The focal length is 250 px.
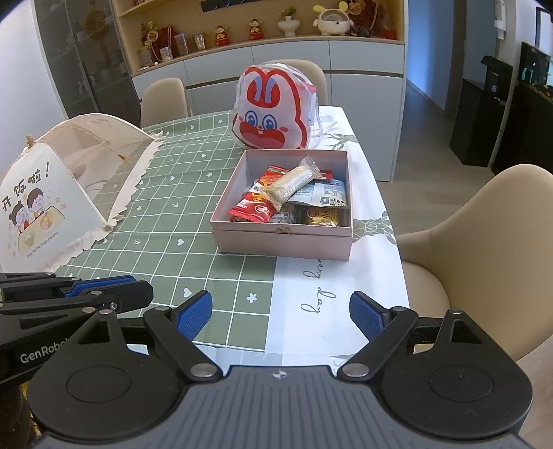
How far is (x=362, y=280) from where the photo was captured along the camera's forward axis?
333 millimetres

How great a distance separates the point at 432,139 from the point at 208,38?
2.094m

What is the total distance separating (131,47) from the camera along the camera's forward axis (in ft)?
3.778

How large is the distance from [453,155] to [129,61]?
8.694 ft

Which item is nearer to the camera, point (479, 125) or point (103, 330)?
point (103, 330)

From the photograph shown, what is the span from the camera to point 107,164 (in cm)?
68.1

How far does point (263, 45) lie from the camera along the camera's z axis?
44.24 inches

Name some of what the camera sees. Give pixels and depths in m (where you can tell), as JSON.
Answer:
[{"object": "white printed pouch", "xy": [321, 193], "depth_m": 0.393}, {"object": "red packet", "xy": [250, 211], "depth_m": 0.379}, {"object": "white printed cloth", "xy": [310, 311], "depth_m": 0.317}, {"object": "green checked tablecloth", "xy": [193, 193], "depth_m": 0.515}, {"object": "folding mesh food cover", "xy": [52, 193]}, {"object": "clear-wrapped pale bar", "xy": [288, 184]}]

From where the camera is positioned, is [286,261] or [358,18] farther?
[358,18]

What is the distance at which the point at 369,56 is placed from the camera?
1.089 metres

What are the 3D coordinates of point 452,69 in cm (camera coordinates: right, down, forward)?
(194.5, -184.7, 195.4)

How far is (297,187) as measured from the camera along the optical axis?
387mm

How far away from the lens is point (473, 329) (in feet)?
0.210

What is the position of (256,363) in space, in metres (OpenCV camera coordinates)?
(-0.028, 0.154, 0.278)

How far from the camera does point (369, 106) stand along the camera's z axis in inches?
51.23

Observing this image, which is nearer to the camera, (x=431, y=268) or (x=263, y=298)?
(x=263, y=298)

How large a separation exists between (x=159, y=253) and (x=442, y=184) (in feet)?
6.175
